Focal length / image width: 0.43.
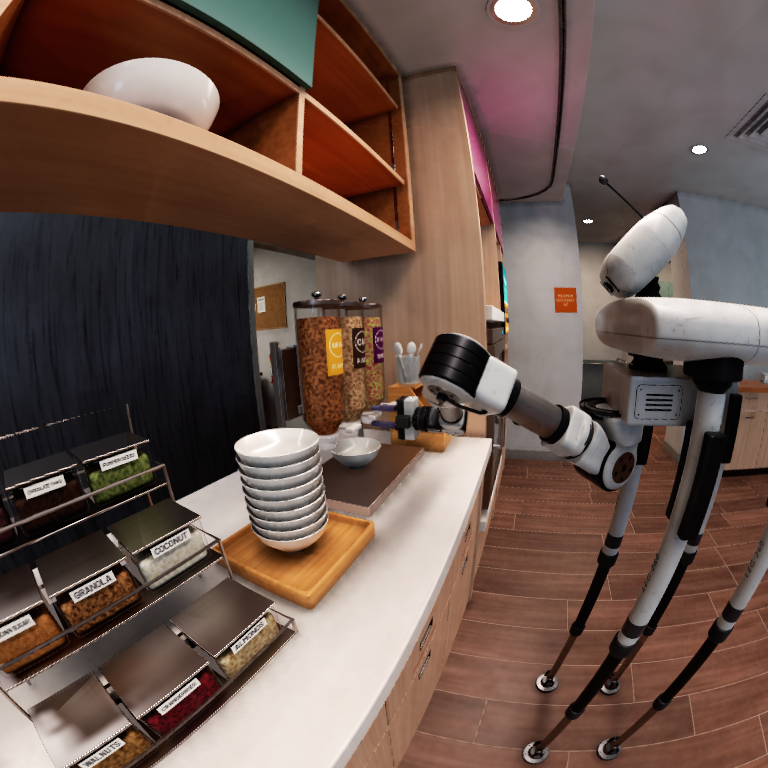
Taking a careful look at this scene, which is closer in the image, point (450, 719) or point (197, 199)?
point (197, 199)

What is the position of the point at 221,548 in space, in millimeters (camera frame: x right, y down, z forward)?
(-247, 250, 417)

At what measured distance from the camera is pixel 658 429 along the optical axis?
337.9 centimetres

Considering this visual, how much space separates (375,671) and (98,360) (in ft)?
6.492

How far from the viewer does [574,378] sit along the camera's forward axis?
9.209ft

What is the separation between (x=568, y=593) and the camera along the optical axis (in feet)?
4.293

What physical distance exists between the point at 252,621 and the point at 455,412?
0.551m

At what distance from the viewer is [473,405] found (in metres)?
0.494

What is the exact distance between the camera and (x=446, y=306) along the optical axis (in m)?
1.218

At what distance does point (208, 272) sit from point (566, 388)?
3.253 metres

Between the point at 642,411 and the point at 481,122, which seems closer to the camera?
the point at 642,411

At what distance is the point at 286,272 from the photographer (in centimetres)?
394.2

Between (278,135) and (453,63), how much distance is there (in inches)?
43.01

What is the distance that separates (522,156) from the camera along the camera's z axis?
179.6cm

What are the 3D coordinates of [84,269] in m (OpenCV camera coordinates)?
(-1.665, -0.637, 1.217)

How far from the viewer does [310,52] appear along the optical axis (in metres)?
0.499

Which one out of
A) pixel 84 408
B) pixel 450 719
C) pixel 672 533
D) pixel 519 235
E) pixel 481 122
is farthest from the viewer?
pixel 519 235

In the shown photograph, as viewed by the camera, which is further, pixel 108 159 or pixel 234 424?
pixel 234 424

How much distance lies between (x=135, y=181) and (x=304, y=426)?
4.016 meters

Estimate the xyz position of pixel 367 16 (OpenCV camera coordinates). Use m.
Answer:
(-0.061, -1.360, 0.667)

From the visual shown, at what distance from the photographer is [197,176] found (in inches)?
16.67

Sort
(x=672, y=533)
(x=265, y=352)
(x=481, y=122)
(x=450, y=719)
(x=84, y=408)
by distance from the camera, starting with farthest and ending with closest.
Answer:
(x=265, y=352)
(x=481, y=122)
(x=84, y=408)
(x=450, y=719)
(x=672, y=533)

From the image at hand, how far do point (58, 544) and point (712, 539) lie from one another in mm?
4039
